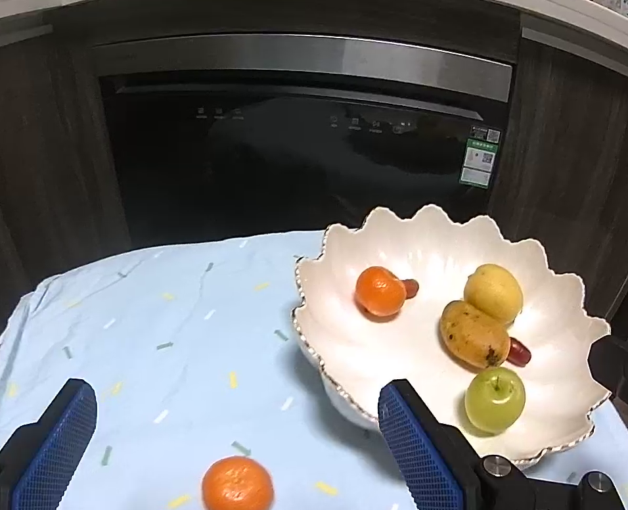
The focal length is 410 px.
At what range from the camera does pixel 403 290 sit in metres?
0.356

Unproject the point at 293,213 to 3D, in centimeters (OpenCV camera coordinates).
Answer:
(-3.1, -6.2, 61.0)

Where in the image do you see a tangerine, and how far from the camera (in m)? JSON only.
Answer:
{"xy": [238, 489], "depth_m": 0.204}

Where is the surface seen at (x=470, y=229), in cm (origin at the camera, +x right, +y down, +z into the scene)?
(16.9, -2.9, 41.1)

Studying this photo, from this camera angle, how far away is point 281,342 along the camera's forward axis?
0.342m

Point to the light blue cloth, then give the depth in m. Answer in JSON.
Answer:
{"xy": [175, 341], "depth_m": 0.329}

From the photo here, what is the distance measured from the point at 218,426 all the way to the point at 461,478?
0.235 meters

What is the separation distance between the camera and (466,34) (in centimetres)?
41.5

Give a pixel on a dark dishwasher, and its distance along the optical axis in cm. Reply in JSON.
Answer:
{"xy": [307, 143], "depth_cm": 53.9}

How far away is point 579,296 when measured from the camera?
0.324 m

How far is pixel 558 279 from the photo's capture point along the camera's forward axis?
1.145 feet

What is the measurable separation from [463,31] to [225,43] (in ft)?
0.990

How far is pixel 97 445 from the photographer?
0.236m

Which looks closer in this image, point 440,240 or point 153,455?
point 153,455

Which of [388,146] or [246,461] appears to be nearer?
[246,461]

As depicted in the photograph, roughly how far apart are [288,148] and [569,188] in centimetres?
41.5

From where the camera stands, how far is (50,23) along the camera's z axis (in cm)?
42.2

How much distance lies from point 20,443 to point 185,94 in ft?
1.771

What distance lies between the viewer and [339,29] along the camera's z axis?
0.440 meters

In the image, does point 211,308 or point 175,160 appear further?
point 175,160

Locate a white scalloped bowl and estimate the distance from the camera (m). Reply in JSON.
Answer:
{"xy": [334, 314], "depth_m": 0.344}
